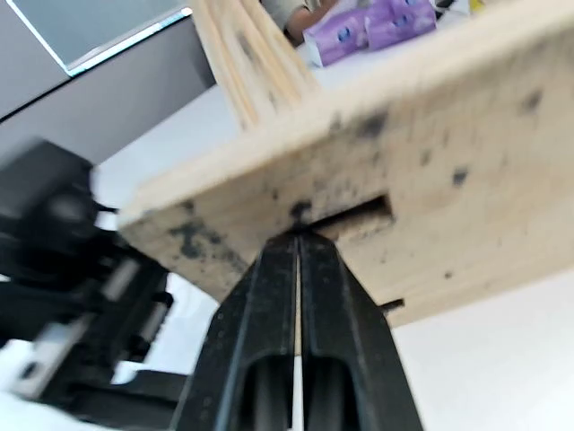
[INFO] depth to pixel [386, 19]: 20.0 inches
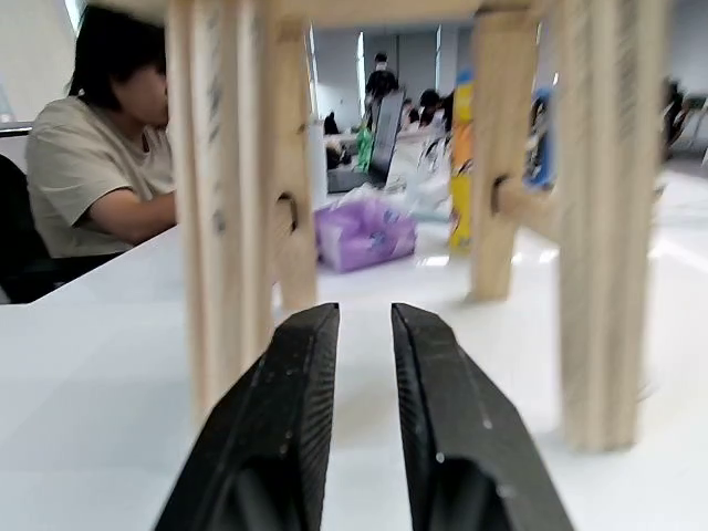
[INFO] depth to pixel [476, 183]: 10.2 inches
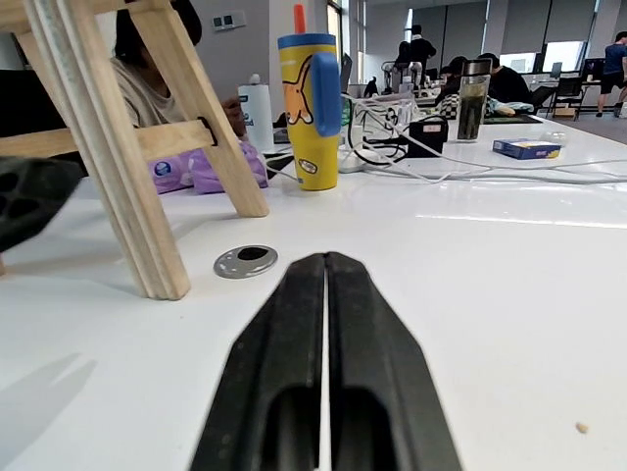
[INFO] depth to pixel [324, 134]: 16.4 inches
